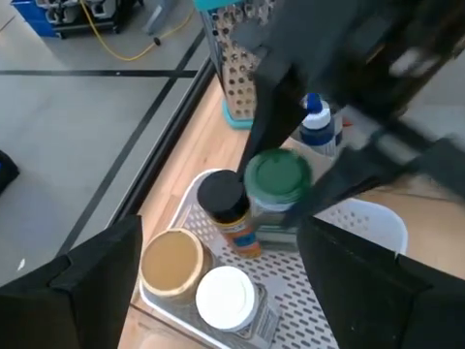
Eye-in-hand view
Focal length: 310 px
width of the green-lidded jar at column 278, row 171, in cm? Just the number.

4.2

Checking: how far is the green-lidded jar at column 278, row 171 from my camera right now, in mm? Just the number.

213

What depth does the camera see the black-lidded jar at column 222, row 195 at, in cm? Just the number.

27.6

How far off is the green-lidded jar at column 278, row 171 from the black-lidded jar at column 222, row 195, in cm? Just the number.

7.4

